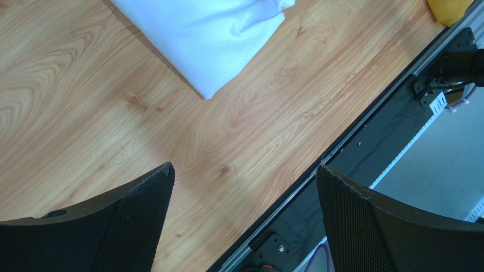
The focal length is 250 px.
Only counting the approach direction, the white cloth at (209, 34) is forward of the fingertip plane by 24 cm.
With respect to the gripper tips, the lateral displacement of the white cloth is 5 cm left.
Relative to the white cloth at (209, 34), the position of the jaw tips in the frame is lower.
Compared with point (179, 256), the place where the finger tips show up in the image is higher.
